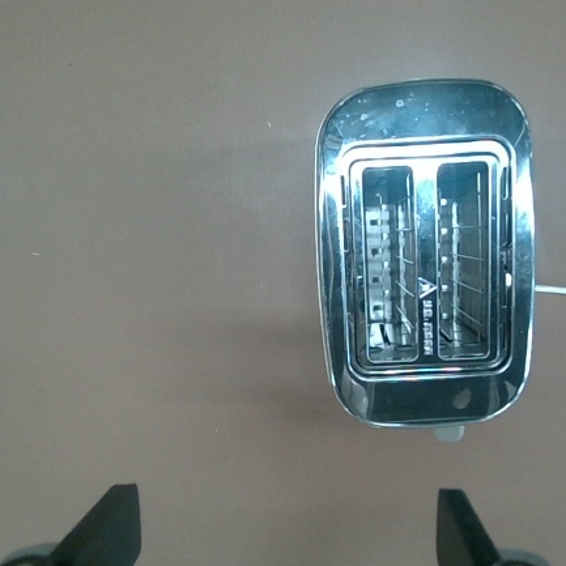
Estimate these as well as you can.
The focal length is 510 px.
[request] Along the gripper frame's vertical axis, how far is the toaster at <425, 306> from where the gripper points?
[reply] Up: 4.3 centimetres.
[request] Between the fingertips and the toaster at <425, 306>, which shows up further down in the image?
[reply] The fingertips.
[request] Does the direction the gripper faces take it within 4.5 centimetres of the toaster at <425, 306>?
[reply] No.
